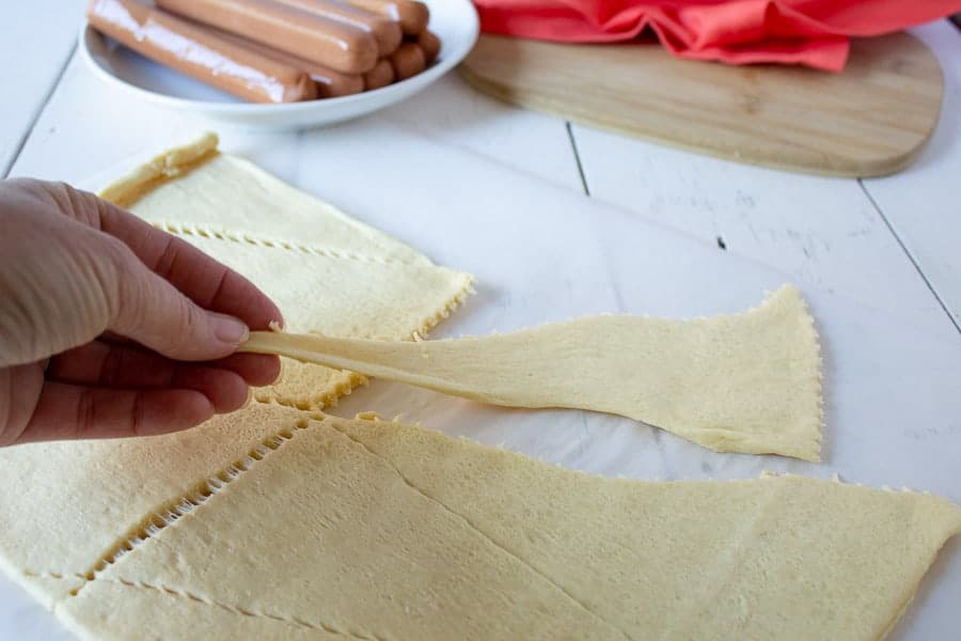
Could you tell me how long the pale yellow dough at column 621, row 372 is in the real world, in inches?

It comes to about 7.9 inches.

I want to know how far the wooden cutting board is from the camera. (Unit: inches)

The wooden cutting board sits about 24.4 inches away.

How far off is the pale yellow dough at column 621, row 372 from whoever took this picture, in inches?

18.2 inches, roughly.

